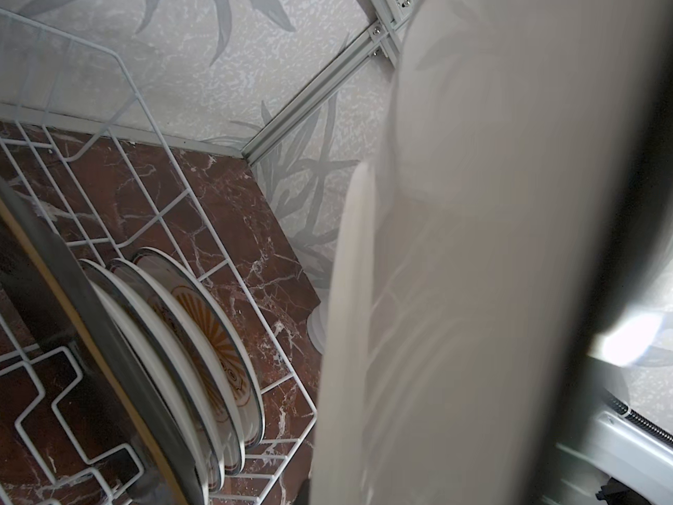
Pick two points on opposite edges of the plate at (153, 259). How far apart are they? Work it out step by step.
Physical size ~ 16.0 cm
Edges: (156, 249), (264, 426)
Size in the image = sqrt((264 - 156)**2 + (426 - 249)**2) = 207 px
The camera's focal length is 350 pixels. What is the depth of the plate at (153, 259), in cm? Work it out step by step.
Depth = focal length * physical size / size in the image = 350 * 16.0 / 207 = 27.1 cm
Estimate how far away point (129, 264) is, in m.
0.255
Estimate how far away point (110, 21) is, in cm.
39.5
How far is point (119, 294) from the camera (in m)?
0.214
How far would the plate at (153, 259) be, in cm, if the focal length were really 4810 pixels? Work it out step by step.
Depth = focal length * physical size / size in the image = 4810 * 16.0 / 207 = 371.8 cm
